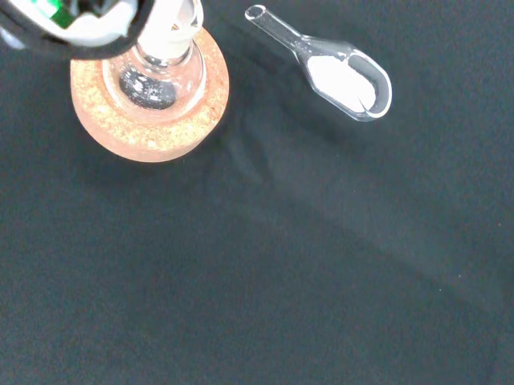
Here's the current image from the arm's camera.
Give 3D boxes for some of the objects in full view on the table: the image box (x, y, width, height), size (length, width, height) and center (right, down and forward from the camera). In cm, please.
- round cork ring: [71, 28, 158, 135]; [7.8, 5.7, 3.0]; [-5.3, -4.5, 26.0] cm
- clear glass scoop: [245, 5, 147, 116]; [10.5, 3.3, 1.9]; [3.9, -8.3, 30.8] cm

